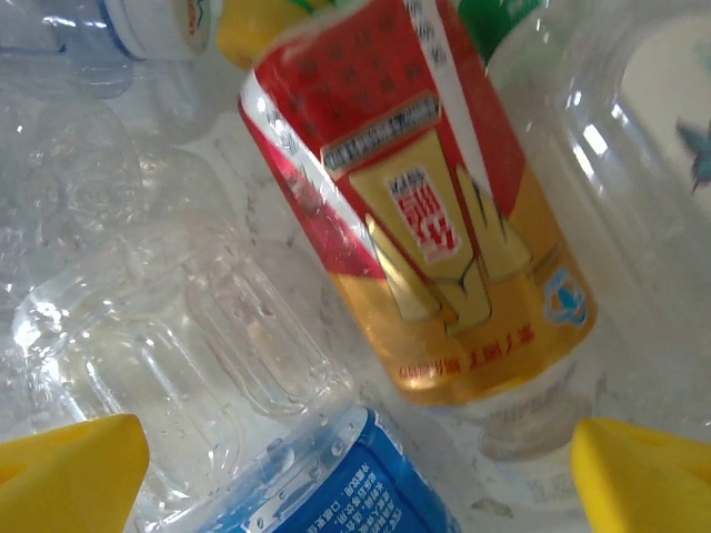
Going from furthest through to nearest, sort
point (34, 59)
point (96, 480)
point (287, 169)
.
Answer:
point (34, 59)
point (287, 169)
point (96, 480)

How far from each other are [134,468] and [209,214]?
0.085 metres

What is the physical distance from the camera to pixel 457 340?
0.094 m

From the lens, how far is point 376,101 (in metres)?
0.091

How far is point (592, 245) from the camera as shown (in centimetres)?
9.6

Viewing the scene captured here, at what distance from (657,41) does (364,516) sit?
123 millimetres

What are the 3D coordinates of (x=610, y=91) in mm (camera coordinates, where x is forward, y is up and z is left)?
(92, 38, -54)

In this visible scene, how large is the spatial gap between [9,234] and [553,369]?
177 mm

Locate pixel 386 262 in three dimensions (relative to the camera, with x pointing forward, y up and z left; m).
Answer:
(0.095, 0.002, -0.007)

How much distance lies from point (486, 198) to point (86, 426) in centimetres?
9.2

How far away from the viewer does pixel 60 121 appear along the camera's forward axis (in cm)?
15.1

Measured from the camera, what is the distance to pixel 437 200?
0.092 m

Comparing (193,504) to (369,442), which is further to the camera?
(193,504)

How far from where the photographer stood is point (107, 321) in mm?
151

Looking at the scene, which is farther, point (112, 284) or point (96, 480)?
point (112, 284)

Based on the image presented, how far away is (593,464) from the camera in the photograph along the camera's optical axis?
0.280ft

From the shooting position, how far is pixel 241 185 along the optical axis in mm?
150

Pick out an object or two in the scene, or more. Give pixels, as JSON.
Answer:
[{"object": "clear bottle", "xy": [167, 333]}]
